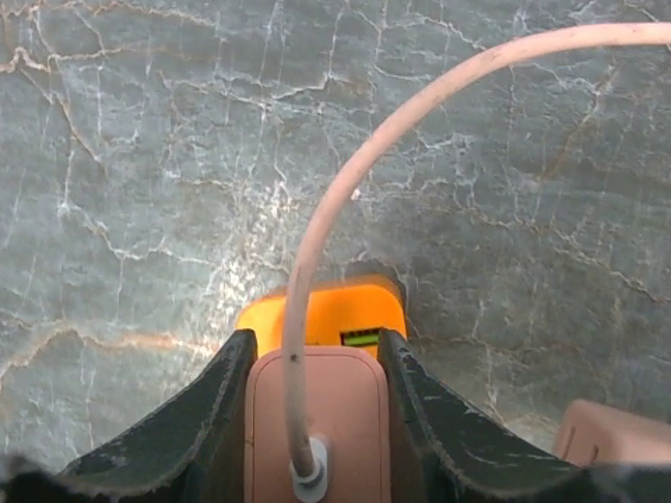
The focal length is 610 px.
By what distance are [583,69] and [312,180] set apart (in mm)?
93

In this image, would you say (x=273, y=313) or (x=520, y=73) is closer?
(x=273, y=313)

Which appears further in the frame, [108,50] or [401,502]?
[108,50]

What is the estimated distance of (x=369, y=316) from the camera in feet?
0.56

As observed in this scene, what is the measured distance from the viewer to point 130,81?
203 mm

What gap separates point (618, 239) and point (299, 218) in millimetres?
103

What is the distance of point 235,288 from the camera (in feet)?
0.67

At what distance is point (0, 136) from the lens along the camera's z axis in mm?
207

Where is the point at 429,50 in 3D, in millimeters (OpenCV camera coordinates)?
(30, -64, 197)

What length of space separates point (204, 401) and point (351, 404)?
0.03m

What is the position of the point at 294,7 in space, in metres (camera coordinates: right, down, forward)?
(-0.014, -0.079, 0.199)

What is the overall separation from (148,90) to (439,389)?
14.9cm

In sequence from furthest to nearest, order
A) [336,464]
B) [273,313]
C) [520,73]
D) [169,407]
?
[520,73], [273,313], [336,464], [169,407]

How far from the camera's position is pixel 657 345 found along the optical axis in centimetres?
19.5

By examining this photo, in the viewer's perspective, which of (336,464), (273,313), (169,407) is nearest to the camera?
(169,407)

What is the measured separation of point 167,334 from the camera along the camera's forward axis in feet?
0.67

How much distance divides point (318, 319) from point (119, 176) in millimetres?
88

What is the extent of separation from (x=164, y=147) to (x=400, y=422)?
13.8 centimetres

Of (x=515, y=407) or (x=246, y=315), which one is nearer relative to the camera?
(x=246, y=315)

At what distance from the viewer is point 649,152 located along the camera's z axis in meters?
0.19

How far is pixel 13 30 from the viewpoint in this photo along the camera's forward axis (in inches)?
8.08

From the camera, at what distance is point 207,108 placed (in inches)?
7.95

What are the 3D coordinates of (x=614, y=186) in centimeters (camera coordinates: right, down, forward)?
(8.9, -2.1, 19.4)
